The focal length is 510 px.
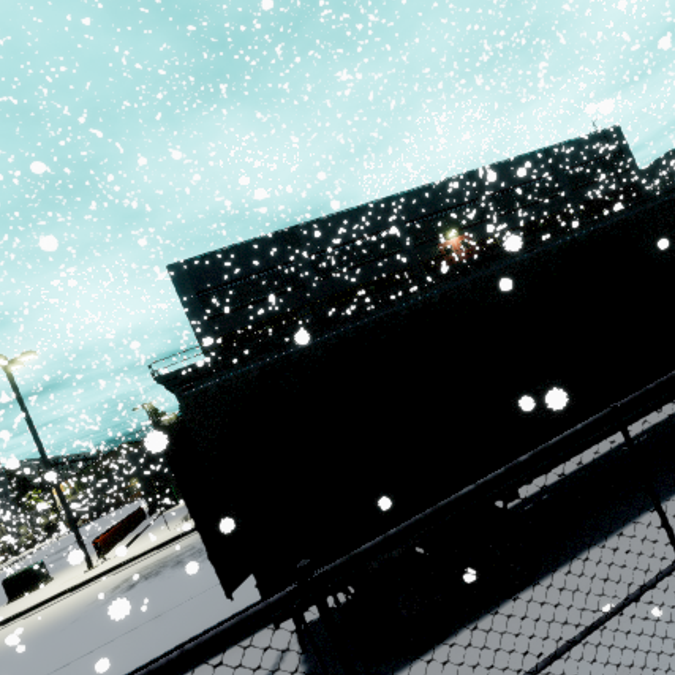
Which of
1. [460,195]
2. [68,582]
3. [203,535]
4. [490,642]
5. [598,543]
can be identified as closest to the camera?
[490,642]

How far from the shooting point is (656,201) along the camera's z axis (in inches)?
287

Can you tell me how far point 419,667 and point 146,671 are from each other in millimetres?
4314

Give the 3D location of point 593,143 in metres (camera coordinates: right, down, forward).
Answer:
(23.23, -17.67, 43.66)

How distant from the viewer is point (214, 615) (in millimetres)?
9203

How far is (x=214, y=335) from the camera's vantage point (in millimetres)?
34988

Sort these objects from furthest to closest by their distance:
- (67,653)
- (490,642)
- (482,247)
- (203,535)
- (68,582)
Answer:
1. (482,247)
2. (68,582)
3. (67,653)
4. (203,535)
5. (490,642)

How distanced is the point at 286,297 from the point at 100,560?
19.0m

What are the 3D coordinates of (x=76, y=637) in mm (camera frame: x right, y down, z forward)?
(-6493, 7596, 13507)

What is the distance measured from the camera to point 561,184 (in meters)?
42.0

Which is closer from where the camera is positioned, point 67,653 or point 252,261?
point 67,653

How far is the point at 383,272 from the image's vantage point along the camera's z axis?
3788cm

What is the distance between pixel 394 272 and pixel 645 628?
3479 cm

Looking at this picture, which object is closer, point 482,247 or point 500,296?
point 500,296

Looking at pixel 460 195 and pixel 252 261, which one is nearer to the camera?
pixel 252 261

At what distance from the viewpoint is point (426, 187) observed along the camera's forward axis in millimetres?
39803

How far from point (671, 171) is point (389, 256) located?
2120 inches

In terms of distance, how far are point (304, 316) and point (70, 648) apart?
2549 centimetres

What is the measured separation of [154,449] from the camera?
311 cm

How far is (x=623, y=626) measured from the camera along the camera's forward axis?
4434 millimetres

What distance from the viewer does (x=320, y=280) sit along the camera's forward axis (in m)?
36.9

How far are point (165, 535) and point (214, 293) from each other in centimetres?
1683

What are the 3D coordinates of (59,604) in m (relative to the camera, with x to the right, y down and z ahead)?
(-10.11, 9.86, 19.84)
